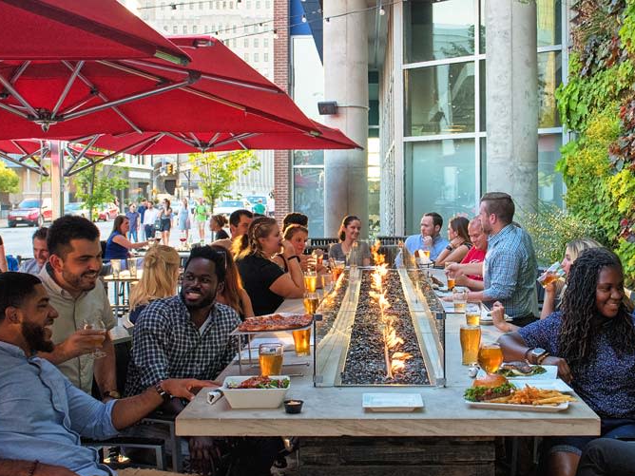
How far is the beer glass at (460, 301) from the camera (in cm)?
566.8
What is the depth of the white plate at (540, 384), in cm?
365.2
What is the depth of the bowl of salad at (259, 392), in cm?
331.0
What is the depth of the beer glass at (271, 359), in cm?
376.2
